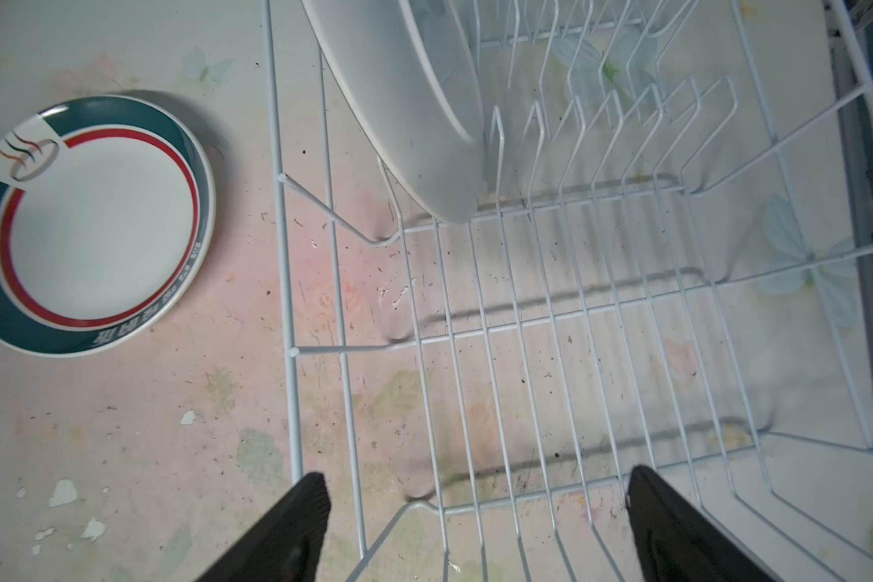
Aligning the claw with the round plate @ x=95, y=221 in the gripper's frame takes 33.3 cm left and 0.1 cm up.
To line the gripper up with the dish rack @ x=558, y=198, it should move 7.5 cm right and 1.8 cm up.
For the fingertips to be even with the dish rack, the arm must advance 23.9 cm.
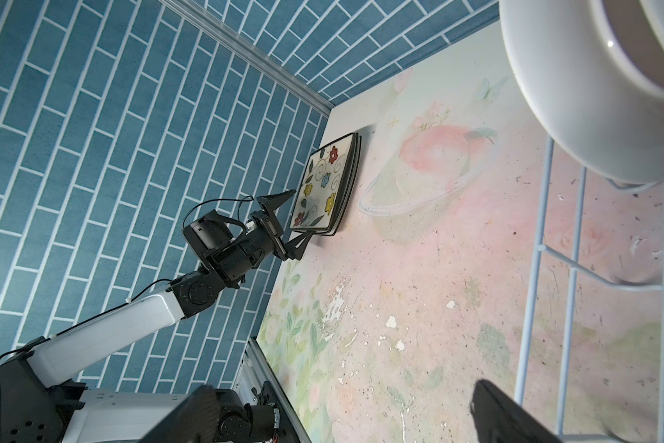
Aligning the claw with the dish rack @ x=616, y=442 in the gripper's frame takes 21.0 cm right and 12.6 cm down.
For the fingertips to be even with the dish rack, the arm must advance 5.4 cm.
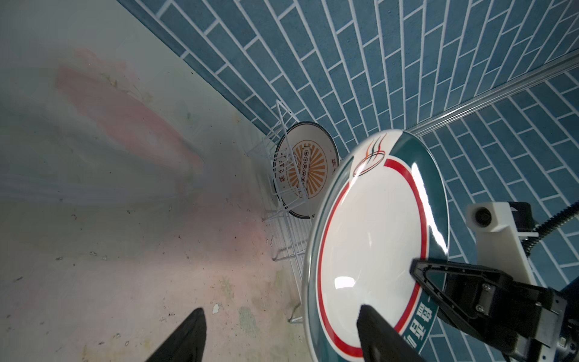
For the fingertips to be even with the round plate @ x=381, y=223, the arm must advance 8.8 cm.
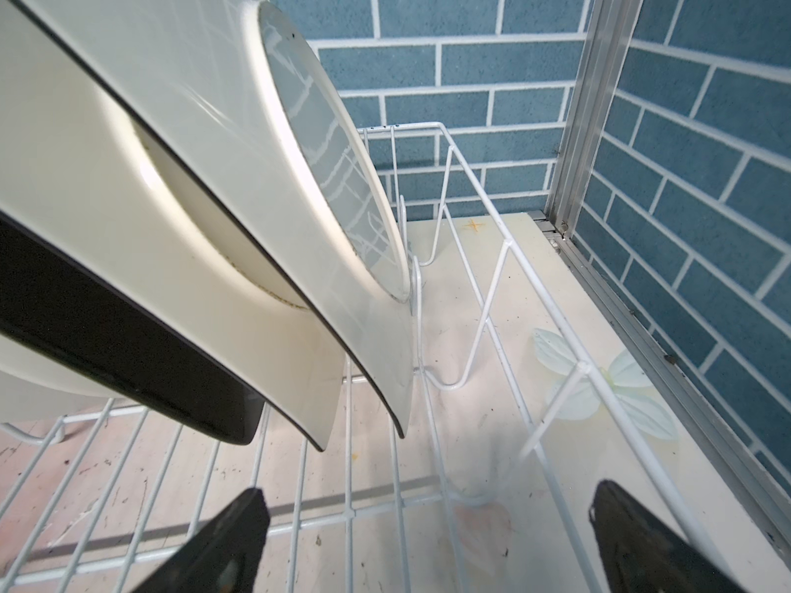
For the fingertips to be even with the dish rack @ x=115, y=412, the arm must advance 11.5 cm.
